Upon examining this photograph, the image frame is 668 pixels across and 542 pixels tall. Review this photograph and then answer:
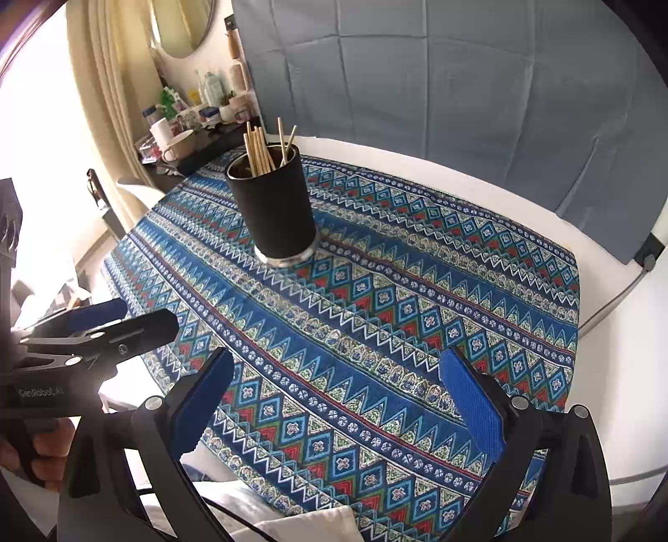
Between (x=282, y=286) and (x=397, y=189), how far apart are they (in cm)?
30.4

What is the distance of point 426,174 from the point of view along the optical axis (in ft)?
1.78

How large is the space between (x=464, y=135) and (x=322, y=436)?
0.59 meters

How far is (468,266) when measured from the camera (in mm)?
367

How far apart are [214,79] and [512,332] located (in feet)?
3.76

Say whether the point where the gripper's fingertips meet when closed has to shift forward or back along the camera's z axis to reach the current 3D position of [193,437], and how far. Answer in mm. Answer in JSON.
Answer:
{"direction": "back", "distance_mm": 60}

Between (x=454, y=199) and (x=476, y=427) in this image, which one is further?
(x=454, y=199)

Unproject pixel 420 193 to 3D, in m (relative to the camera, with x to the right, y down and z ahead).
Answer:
(0.176, -0.169, 0.476)

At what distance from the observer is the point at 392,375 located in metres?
0.29

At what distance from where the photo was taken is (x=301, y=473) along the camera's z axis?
0.23 m

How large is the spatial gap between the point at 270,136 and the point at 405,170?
21.11 inches

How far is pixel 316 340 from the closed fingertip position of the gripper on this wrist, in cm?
20.7

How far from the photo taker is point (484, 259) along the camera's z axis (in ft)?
1.22

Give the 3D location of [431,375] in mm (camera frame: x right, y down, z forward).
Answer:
(120, 120, 280)

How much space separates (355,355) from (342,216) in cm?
26.4

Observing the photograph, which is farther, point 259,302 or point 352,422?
point 259,302

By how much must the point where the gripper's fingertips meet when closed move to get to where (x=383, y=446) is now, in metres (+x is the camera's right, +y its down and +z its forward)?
(0.055, 0.153, 0.109)

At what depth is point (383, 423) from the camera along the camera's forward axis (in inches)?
10.11

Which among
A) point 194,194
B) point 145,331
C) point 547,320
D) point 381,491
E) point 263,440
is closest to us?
point 145,331

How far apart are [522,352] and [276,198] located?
1.298 feet

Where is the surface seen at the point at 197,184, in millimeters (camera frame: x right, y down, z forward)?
(-396, -272, 642)

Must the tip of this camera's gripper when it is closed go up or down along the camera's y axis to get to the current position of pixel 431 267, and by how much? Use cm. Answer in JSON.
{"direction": "up", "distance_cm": 5.2}

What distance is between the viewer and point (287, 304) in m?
0.37

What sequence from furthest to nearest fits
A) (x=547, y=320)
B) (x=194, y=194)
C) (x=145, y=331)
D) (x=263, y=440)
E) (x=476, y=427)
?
(x=194, y=194) > (x=547, y=320) > (x=263, y=440) > (x=145, y=331) > (x=476, y=427)

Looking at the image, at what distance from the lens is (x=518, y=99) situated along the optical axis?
293mm

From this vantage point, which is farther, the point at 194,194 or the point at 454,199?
the point at 194,194

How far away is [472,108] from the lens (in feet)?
1.23
